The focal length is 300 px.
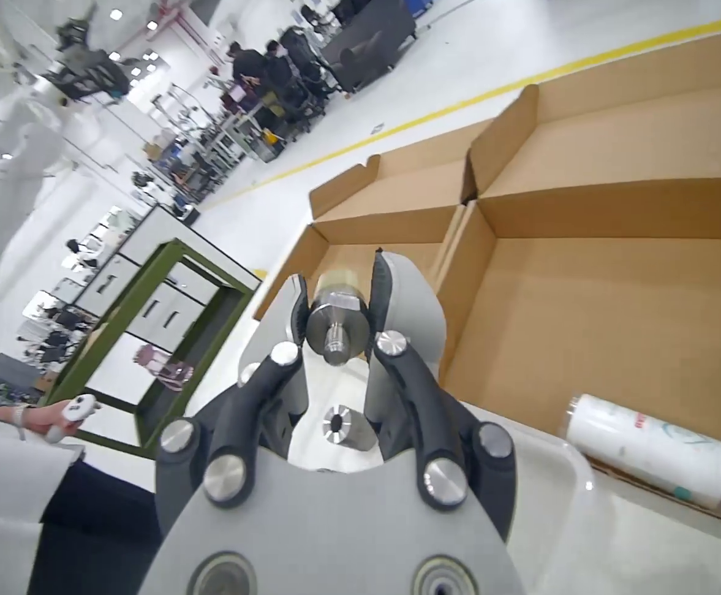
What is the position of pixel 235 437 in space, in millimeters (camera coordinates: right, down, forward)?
(-28, 31, 65)

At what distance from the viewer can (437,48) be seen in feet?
8.094

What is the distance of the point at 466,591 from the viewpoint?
0.047 metres

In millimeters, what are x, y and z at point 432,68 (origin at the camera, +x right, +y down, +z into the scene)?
(598, -1904, 2275)

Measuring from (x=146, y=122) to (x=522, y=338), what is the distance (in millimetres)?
6841

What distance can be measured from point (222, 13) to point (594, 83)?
6868 millimetres

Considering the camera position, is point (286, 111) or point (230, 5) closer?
point (286, 111)

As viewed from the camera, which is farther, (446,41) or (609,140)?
(446,41)

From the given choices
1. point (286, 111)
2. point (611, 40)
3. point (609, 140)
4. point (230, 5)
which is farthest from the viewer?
point (230, 5)

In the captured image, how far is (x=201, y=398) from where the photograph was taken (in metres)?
0.608

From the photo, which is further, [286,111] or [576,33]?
[286,111]

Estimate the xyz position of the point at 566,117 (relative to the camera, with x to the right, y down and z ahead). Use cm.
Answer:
(27.2, -23.5, 36.2)

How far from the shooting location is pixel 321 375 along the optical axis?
394mm

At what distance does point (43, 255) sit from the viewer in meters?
4.281

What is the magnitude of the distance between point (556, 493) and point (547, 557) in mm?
43

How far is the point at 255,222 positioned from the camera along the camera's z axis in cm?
307.9

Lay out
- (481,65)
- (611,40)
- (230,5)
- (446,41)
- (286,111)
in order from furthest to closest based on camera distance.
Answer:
(230,5) > (286,111) > (446,41) > (481,65) > (611,40)

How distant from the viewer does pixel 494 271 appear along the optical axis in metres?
0.331

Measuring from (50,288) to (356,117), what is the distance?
18.284 ft

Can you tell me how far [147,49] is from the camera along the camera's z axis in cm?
451.8

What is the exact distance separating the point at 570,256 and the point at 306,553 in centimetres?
33.0

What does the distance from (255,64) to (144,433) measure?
3.988 meters

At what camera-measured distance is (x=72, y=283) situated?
430.5 cm
